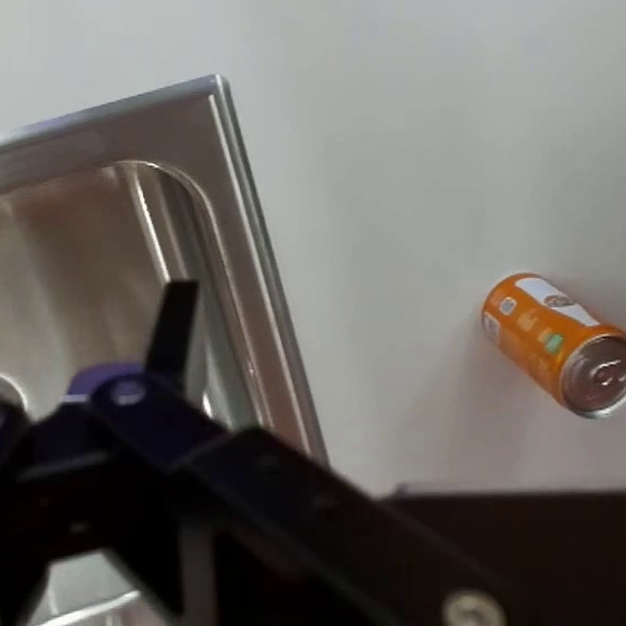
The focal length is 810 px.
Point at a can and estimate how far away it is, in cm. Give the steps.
Location: (551, 335)
Edge pixels: (535, 382), (584, 307)
Apparent span = √((584 − 535)² + (382 − 307)²) = 90 px
Physical span ≈ 5.4 cm
Distance = focal length × physical span / apparent span = 810 × 5.4 / 90 = 48.6 cm
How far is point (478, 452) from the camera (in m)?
0.60
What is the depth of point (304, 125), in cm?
50.4
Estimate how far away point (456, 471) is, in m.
0.60
